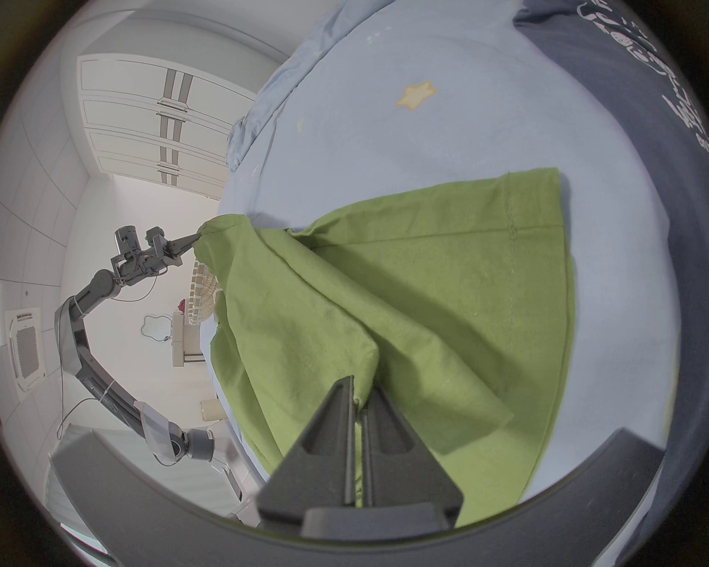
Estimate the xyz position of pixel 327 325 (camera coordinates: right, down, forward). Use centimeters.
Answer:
(-1.6, 2.4, 11.1)

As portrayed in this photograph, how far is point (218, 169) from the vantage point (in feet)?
4.502

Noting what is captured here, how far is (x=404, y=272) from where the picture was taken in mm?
95

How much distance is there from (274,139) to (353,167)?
0.349 metres

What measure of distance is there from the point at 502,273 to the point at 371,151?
4.81 inches

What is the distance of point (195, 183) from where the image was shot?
1501 mm

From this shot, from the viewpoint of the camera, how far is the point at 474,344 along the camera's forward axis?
0.231ft

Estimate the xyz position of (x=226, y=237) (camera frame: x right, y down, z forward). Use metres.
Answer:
(-0.221, -0.080, 0.290)

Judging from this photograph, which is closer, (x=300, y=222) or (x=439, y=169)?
(x=439, y=169)

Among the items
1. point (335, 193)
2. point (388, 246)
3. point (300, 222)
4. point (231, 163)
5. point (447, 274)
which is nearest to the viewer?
point (447, 274)

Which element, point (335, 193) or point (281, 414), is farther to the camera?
point (335, 193)

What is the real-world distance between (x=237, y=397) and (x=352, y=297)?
179 mm

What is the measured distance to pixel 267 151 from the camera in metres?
0.346

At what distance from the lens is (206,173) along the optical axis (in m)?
1.390

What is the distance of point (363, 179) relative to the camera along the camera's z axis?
0.129 meters

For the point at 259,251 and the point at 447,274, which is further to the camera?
the point at 259,251

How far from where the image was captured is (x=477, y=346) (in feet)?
0.229

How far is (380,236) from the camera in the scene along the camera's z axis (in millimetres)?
106

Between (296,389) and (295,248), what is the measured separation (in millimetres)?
98

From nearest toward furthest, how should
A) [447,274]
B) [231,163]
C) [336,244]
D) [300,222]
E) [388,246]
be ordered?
[447,274]
[388,246]
[336,244]
[300,222]
[231,163]

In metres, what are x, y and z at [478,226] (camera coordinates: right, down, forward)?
(0.054, -0.025, 0.072)

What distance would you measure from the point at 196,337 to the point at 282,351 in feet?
11.450

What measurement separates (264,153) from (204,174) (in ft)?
5.798
